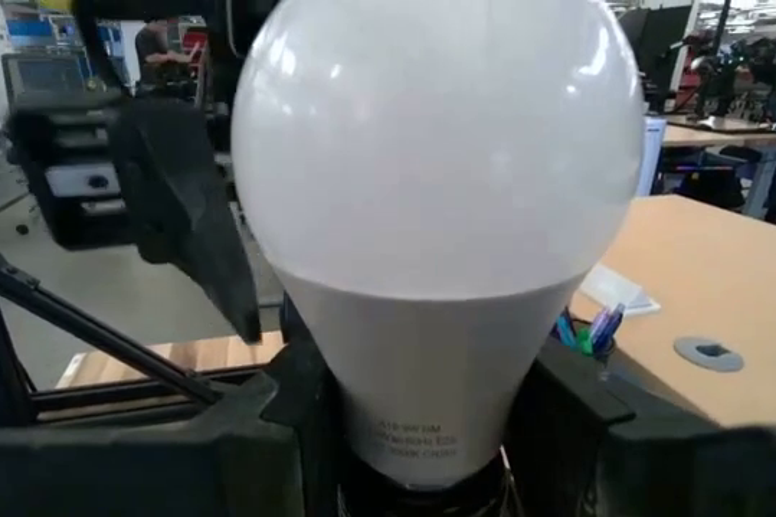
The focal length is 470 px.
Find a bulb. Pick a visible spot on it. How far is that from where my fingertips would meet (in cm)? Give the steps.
Where the fingertips would meet: pixel (416, 335), depth ≈ 10.9 cm
Bulb: pixel (439, 114), depth ≈ 5.3 cm
Ahead = object depth - fingertip depth = 5.3 - 10.9 = -5.6 cm
Right of the fingertips ≈ -0.3 cm
Down from the fingertips ≈ -3.5 cm
Distance = √(ahead² + right² + down²) = √((-5.6)² + (-0.3)² + (-3.5)²) = 6.6 cm
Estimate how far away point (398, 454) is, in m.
0.08
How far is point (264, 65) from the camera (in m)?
0.06
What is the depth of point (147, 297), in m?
2.39
